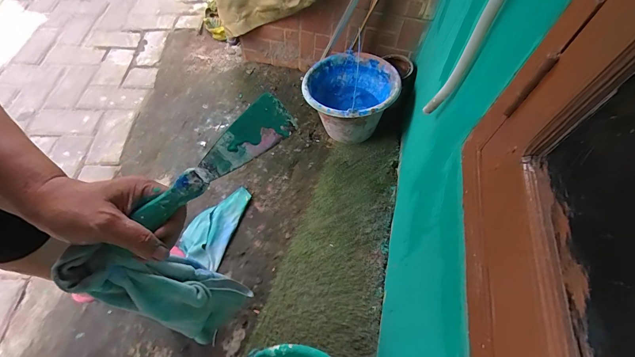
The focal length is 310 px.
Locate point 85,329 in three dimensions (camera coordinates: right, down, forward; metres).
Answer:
(-0.525, 0.343, 0.697)

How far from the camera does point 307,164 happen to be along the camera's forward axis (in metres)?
0.93

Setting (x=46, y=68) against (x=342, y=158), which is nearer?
(x=342, y=158)

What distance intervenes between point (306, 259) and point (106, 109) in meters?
0.85

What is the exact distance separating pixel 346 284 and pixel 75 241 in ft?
1.92

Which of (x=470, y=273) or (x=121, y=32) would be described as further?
(x=121, y=32)

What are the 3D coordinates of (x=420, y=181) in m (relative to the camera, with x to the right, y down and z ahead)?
(0.221, 0.007, 0.661)

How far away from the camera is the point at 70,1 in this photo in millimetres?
1464

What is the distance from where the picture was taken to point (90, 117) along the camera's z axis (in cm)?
100.8

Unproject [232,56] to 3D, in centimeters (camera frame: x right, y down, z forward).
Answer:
(-33.5, -48.4, 122.0)

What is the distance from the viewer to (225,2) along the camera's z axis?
0.98 m

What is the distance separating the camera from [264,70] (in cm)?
115.0

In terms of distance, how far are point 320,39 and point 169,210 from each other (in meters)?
0.90

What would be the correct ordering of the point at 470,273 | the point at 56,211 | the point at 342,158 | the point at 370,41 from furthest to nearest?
1. the point at 370,41
2. the point at 342,158
3. the point at 470,273
4. the point at 56,211

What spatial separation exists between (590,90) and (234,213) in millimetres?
761

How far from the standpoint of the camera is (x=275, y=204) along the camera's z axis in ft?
2.80

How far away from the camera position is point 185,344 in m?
0.67

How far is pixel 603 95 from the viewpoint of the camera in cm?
22.6

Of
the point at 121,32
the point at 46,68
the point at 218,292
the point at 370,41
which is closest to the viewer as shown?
the point at 218,292

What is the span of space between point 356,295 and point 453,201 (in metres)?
0.38

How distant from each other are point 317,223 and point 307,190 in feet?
0.35

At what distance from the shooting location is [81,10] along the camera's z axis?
1.42 metres

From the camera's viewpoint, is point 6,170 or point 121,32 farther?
point 121,32
